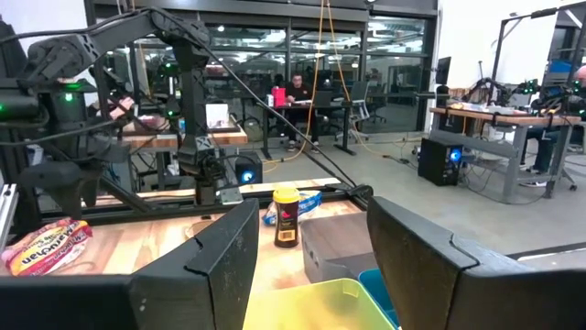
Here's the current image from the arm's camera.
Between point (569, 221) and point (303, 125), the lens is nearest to point (569, 221).
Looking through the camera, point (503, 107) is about three hundred thirty-one centimetres away.
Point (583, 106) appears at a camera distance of two hundred ninety-nine centimetres.
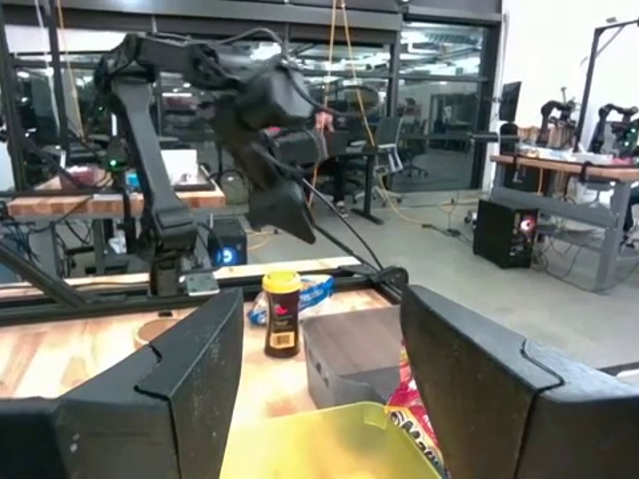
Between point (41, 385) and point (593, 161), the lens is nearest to point (41, 385).
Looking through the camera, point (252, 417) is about forty-six centimetres away.
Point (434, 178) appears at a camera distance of five hundred sixty centimetres.
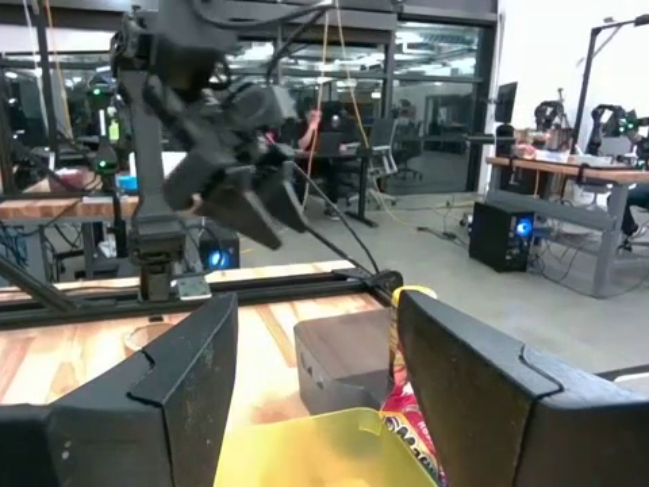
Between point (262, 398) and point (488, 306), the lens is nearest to point (262, 398).
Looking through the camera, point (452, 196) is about five hundred seventy centimetres away.
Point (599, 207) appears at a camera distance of three hundred thirty-one centimetres.
